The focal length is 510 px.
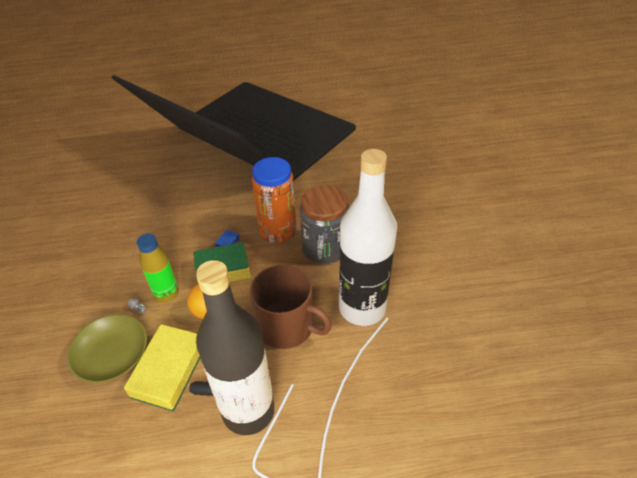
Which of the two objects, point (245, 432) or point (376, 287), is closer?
point (245, 432)

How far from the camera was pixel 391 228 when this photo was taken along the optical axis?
0.672 m

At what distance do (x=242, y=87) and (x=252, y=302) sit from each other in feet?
2.447

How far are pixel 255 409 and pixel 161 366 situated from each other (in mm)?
171

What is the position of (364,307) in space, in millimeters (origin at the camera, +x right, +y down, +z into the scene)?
(68, 103, 768)

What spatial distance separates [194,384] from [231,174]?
0.497 metres

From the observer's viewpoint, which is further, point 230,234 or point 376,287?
point 230,234

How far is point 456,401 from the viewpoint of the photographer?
71.6 cm

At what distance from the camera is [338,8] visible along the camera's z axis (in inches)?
64.39

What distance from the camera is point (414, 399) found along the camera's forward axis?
71.8cm

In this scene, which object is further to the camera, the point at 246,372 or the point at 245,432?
the point at 245,432

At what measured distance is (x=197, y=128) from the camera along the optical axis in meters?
1.012

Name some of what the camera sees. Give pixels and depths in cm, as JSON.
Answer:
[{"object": "bottle", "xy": [367, 246], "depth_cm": 66.9}, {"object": "mug", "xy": [285, 297], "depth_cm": 82.6}, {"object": "sponge", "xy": [227, 256], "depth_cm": 86.2}]

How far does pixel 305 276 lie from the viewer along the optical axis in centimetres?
75.6

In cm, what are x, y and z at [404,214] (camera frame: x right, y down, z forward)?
(16.2, -4.6, 97.3)

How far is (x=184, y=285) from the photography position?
0.861 metres

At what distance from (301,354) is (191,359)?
0.544 ft

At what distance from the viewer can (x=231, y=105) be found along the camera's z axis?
1.230 m
